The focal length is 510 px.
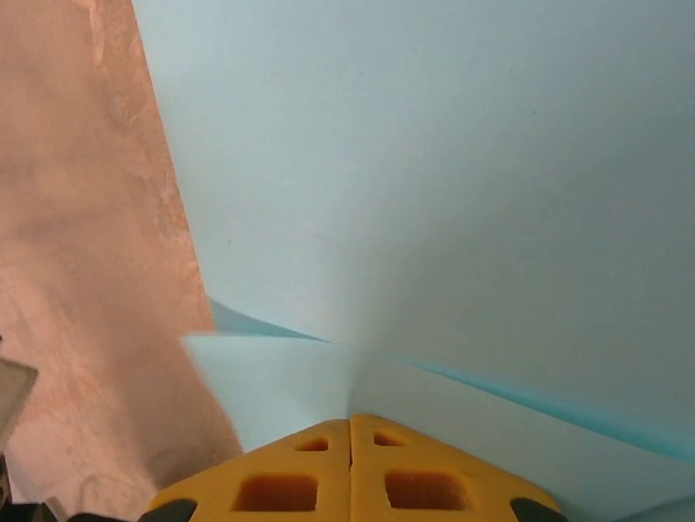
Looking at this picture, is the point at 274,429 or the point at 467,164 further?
the point at 274,429

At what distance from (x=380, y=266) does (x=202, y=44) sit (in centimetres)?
5.1

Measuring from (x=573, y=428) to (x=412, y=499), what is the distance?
26mm

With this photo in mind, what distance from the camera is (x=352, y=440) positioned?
81 mm

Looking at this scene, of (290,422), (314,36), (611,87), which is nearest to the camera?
(611,87)

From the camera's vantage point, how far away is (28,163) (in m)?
0.180

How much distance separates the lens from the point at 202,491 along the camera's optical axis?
66 mm

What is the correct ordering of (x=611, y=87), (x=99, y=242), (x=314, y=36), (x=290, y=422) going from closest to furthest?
(x=611, y=87) < (x=314, y=36) < (x=290, y=422) < (x=99, y=242)

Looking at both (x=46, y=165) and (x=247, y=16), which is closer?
(x=247, y=16)

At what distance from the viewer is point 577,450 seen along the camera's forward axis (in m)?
0.062

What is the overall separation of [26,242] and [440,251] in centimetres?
21.3

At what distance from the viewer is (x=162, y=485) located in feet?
0.620

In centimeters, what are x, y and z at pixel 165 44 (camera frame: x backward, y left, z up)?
(-9.7, 3.5, 4.2)

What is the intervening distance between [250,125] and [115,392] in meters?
0.148

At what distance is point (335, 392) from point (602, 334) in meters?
0.052

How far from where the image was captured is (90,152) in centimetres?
13.9

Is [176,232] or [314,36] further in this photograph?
[176,232]

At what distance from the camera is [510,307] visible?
0.207 feet

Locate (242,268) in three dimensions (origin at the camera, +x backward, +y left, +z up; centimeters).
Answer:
(-10.3, 2.1, -0.2)

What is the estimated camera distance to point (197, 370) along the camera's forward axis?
0.134 meters

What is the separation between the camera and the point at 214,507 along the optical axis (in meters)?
0.062

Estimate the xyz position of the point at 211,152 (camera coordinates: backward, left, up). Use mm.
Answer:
(-98, 26, 21)
